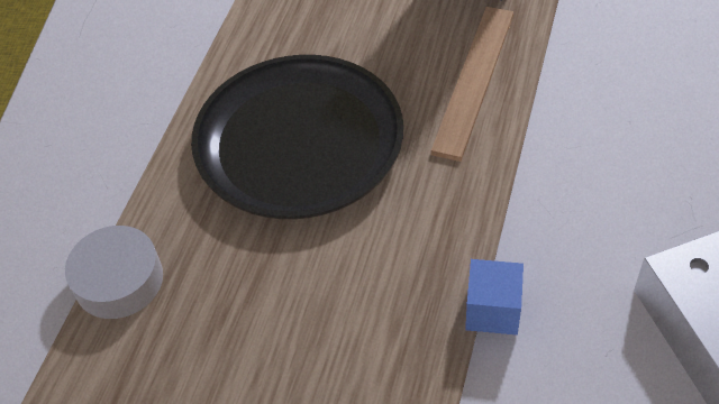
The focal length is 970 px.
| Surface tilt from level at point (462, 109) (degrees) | 0° |
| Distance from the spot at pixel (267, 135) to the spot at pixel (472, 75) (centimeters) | 14.8 centimeters |
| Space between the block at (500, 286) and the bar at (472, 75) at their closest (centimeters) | 9.5 centimeters |
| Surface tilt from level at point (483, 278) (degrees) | 0° |
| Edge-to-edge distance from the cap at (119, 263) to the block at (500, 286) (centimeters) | 18.5 centimeters |
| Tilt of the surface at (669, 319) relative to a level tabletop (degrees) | 90° |
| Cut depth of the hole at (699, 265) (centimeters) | 0.4 centimeters |
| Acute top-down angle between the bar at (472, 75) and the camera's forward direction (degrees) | 24° |
